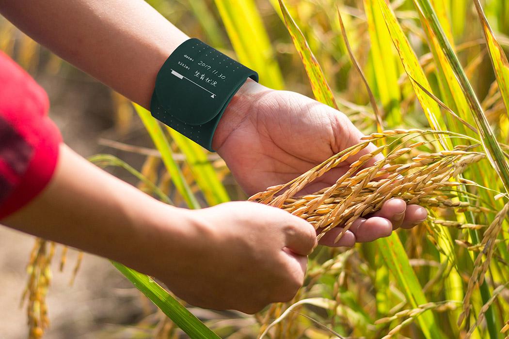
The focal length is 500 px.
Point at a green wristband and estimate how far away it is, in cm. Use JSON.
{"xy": [197, 89], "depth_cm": 37.7}
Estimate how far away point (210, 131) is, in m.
0.39
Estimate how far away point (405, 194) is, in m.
0.31
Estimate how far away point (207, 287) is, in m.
0.27
